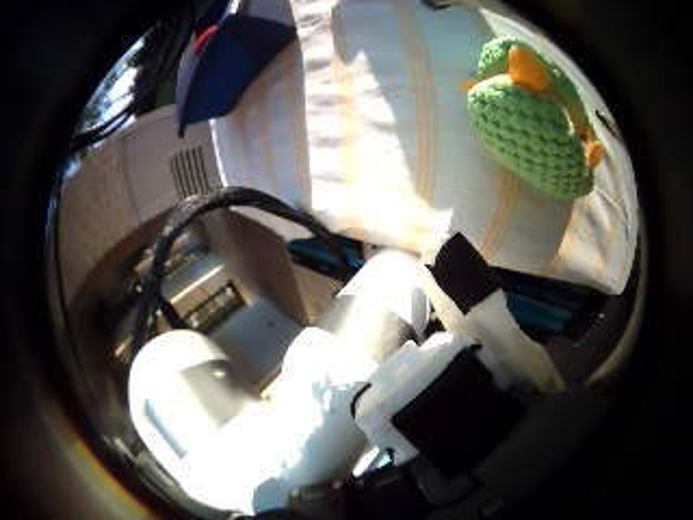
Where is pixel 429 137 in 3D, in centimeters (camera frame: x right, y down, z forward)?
(6.1, -8.5, 9.3)

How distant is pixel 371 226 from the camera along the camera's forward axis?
6.42 inches

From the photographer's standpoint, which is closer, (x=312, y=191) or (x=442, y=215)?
(x=442, y=215)

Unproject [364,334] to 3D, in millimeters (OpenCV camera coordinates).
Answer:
(14, 55, 108)

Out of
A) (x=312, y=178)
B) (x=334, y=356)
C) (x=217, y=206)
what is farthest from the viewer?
(x=312, y=178)

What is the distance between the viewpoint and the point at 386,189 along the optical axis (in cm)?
13.4

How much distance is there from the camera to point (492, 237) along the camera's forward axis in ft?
0.327

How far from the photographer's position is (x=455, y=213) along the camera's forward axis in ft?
0.362

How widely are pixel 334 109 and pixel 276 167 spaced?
11.6 centimetres

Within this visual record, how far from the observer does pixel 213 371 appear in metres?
0.076

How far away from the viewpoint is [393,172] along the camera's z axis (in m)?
0.123

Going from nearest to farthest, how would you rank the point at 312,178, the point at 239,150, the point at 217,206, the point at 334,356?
1. the point at 334,356
2. the point at 217,206
3. the point at 312,178
4. the point at 239,150

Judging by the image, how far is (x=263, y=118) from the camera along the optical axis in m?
0.161

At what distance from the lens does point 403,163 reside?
4.51 inches

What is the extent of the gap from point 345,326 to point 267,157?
0.762 feet

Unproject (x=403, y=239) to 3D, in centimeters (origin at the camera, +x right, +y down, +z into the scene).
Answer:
(5.8, -1.6, 15.5)

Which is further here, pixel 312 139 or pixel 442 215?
pixel 312 139

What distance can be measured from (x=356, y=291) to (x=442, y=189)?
11.0cm

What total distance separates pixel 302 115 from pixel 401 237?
164 millimetres

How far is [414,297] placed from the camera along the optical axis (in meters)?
0.137

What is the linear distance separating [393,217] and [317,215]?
0.095 m

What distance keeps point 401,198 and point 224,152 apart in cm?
36.6

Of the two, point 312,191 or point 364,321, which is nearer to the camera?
point 364,321
